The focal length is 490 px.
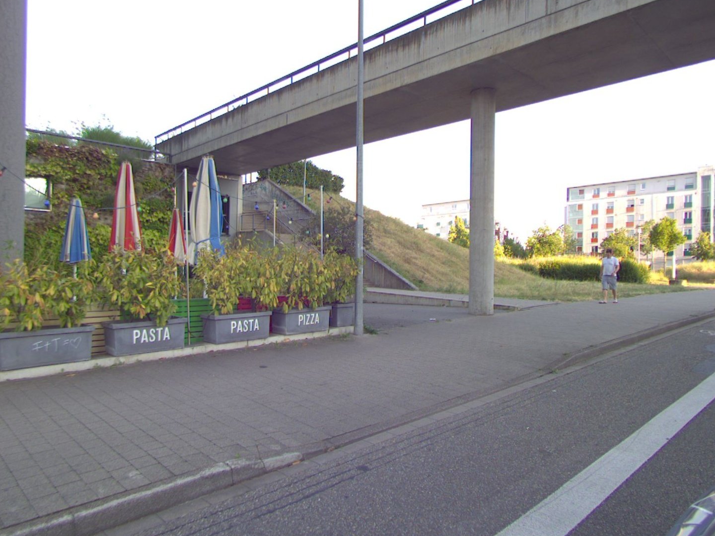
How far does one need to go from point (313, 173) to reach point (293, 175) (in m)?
1.77

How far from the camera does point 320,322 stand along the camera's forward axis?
8.56 metres

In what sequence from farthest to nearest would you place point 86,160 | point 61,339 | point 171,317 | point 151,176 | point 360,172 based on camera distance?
point 151,176 → point 86,160 → point 360,172 → point 171,317 → point 61,339

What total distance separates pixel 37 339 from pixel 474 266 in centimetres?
996

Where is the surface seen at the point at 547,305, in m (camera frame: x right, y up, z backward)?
(5.34, -1.02, -14.54)

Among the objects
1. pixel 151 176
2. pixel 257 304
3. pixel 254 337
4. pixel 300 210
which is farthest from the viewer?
pixel 300 210

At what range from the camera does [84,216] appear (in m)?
15.0

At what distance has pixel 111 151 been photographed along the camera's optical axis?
2194 centimetres

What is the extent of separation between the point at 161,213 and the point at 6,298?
16004 millimetres

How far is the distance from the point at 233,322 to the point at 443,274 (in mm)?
17421

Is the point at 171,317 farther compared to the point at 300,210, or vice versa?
the point at 300,210

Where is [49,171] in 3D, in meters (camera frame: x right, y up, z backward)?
(-11.31, 3.39, -17.10)

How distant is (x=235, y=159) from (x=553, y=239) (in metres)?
60.9

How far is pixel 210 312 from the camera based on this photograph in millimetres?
7316

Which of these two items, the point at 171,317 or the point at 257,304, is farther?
the point at 257,304

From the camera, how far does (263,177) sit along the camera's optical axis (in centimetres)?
2797

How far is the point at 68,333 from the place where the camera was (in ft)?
18.4

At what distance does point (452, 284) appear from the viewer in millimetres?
19704

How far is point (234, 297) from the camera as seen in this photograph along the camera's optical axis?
7235 mm

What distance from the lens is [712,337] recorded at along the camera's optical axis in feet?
33.2

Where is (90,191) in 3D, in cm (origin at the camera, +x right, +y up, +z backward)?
(-1042, 288, -1830)

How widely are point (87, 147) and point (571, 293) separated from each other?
19160 mm

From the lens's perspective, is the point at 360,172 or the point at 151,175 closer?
the point at 360,172
